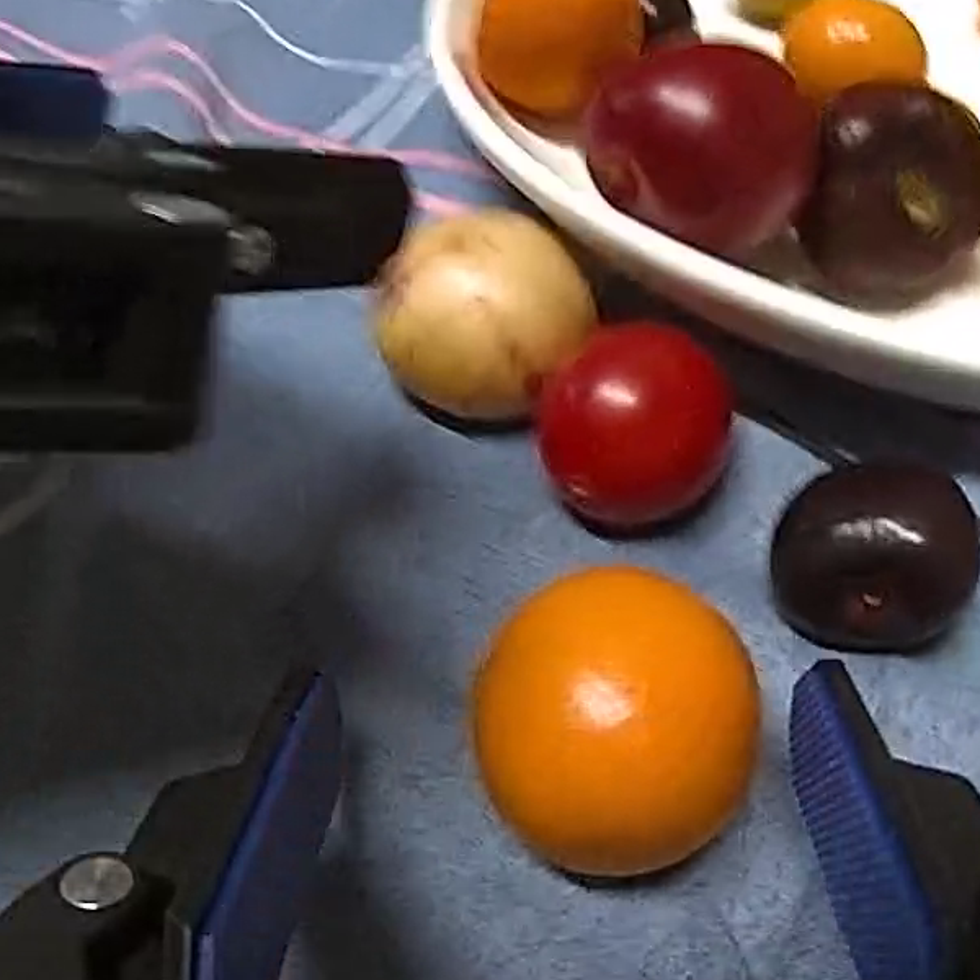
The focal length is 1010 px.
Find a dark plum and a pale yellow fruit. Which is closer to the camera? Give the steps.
Dark plum: pixel (877, 554), depth ≈ 13.8 cm
Pale yellow fruit: pixel (482, 314), depth ≈ 16.8 cm
Comparison: 13.8 < 16.8
Closer to the camera: dark plum
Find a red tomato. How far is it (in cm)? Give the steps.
Location: (637, 423)
Edge pixels: (562, 501), (713, 356)
Size in the image = √((713 - 562)² + (501 - 356)²) = 209 px
Real size ≈ 3.3 cm
Depth = focal length × real size / size in the image = 1010 × 3.3 / 209 = 15.9 cm
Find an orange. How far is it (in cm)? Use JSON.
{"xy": [616, 722], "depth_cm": 11.1}
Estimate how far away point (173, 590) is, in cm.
15.8
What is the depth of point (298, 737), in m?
0.10
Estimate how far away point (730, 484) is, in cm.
16.8
